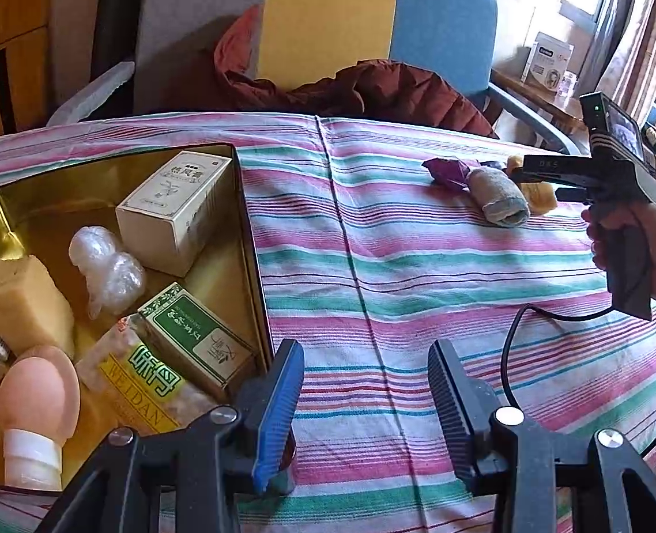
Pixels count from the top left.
Comparing the spot at pixel (617,186) with the spot at pixel (604,242), the object at greater depth is the spot at pixel (604,242).
Comparing the spot at pixel (143,288) with the spot at pixel (334,172), the object at greater depth is the spot at pixel (334,172).
Comparing the spot at pixel (85,78) with the spot at pixel (173,391), the object at greater depth is the spot at pixel (85,78).
The spot at pixel (338,475) is at a depth of 15.8 centimeters.
The real-world distance between the spot at pixel (85,78) and the spot at pixel (604,242) is approximately 155.8 centimeters.
The distance separating the spot at pixel (173,391) and the spot at pixel (617,186) is roughly 34.6 centimeters.
